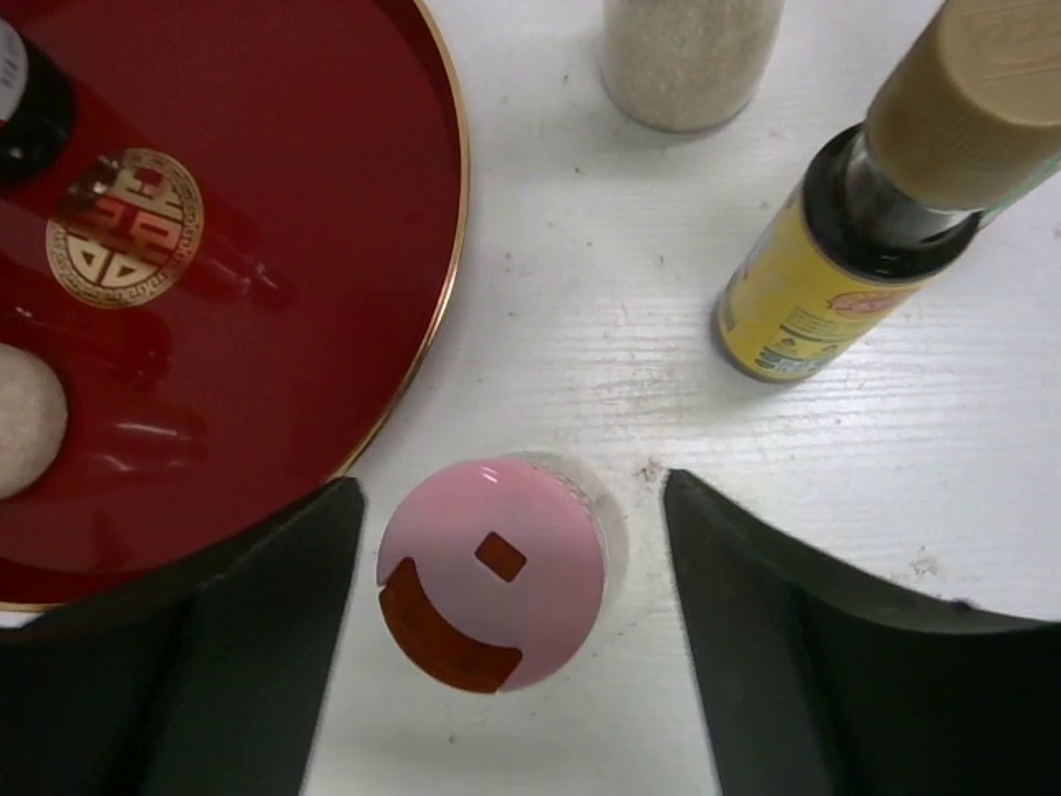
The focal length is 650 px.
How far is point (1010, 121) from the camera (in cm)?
8.9
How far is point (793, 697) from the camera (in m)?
0.076
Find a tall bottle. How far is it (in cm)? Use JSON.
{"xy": [959, 128], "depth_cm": 9.4}
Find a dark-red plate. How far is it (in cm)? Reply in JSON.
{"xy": [226, 393], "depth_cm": 25.0}
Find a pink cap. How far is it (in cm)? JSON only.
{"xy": [491, 556], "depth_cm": 13.0}
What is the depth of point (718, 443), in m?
0.233
